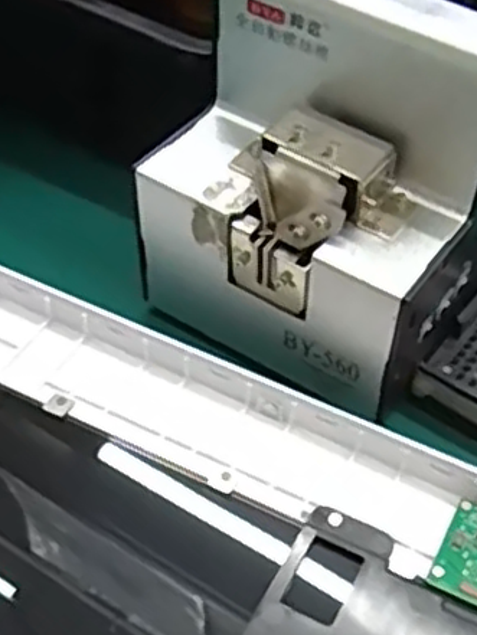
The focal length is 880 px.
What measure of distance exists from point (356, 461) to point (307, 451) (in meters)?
0.020

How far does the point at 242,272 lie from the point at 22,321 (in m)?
0.105

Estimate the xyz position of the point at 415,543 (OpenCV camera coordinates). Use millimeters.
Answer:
(64, 82, 310)

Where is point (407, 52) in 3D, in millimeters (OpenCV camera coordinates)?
(61, -95, 322)

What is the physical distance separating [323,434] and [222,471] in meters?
0.043

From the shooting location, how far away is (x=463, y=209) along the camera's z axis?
335 millimetres

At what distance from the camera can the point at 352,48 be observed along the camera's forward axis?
0.332 metres

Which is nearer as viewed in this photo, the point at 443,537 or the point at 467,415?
the point at 443,537

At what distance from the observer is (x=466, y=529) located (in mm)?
313

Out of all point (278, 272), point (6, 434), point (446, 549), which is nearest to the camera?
point (446, 549)

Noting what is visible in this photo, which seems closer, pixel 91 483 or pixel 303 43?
pixel 303 43

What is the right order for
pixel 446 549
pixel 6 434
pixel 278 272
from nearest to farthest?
pixel 446 549, pixel 278 272, pixel 6 434

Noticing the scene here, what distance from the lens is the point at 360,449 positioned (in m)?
0.338

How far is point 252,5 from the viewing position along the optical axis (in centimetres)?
34.3

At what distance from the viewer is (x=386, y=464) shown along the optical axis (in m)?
0.334

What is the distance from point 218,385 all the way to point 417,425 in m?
0.088

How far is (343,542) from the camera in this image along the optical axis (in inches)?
12.18

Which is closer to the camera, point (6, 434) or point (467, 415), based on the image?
point (467, 415)

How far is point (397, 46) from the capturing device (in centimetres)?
32.2

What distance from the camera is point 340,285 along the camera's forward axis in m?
0.324

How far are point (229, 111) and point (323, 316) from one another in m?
0.105

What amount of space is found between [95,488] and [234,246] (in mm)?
909

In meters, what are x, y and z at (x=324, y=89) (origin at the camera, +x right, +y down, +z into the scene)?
(0.034, -0.089, 0.351)
